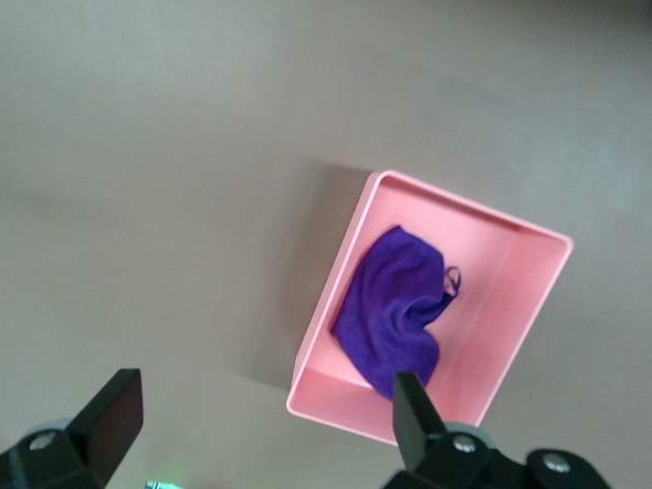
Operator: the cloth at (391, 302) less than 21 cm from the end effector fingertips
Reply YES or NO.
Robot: NO
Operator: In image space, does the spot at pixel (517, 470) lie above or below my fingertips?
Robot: below
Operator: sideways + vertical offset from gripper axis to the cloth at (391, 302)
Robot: right: 13.4 cm; down: 8.8 cm
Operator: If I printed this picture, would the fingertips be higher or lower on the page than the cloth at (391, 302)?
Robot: lower
